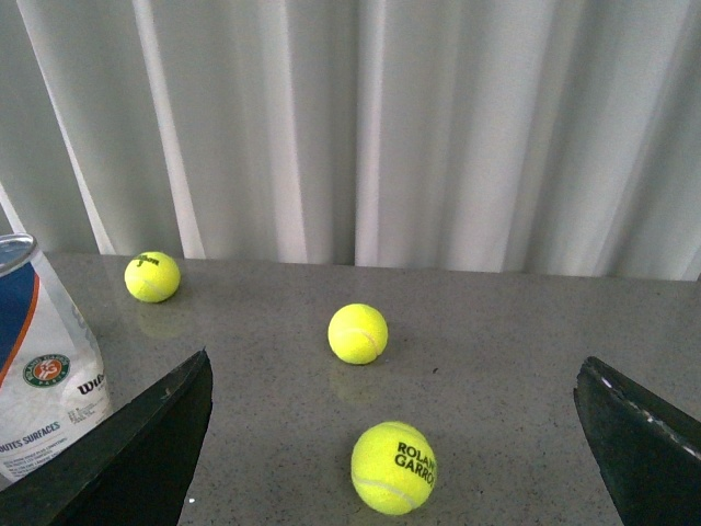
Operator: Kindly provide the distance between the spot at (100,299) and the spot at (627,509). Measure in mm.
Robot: ~662 mm
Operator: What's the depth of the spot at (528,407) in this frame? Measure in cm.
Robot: ~44.7 cm
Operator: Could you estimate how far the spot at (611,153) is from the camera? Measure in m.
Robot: ~0.585 m
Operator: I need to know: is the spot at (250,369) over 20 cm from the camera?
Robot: yes
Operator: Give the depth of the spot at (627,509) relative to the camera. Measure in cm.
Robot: ~8.4 cm
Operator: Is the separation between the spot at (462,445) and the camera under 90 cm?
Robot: yes
